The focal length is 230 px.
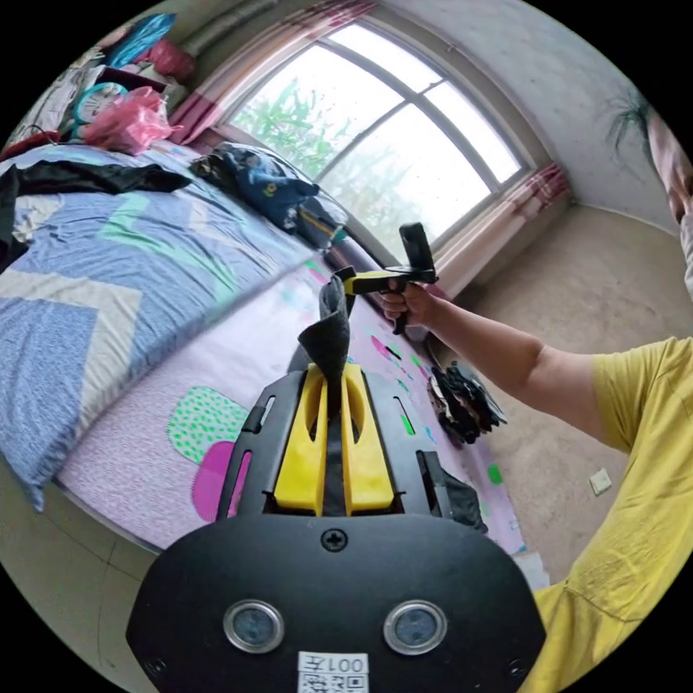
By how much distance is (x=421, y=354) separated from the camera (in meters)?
1.838

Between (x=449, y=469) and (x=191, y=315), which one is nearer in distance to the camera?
(x=191, y=315)

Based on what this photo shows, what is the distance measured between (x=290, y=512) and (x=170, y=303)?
0.406 meters

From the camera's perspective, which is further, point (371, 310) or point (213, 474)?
point (371, 310)

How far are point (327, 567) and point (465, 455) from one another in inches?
53.41

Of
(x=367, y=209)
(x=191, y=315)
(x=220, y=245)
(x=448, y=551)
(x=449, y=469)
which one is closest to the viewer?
(x=448, y=551)

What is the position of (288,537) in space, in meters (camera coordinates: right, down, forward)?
(-0.014, 0.046, 0.042)

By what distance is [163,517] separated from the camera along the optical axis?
165 mm

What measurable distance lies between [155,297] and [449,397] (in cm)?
120.2

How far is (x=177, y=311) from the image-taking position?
1.053 ft

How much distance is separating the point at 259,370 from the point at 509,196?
2626 millimetres

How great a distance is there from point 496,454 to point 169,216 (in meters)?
1.824

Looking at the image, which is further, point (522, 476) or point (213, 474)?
point (522, 476)

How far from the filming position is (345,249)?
5.099 ft

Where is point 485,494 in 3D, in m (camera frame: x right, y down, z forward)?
(0.783, 0.799, 0.952)

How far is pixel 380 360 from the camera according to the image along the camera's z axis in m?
1.031

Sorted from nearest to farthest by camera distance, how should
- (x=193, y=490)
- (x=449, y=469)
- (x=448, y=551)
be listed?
(x=448, y=551)
(x=193, y=490)
(x=449, y=469)

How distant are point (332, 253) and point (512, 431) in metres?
1.665

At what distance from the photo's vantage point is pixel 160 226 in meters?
0.415

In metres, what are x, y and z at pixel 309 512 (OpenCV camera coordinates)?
(-0.011, 0.050, 0.057)

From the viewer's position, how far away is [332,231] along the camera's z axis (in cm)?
135.1

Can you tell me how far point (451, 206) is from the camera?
199.1 centimetres

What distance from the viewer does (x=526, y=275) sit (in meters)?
1.682
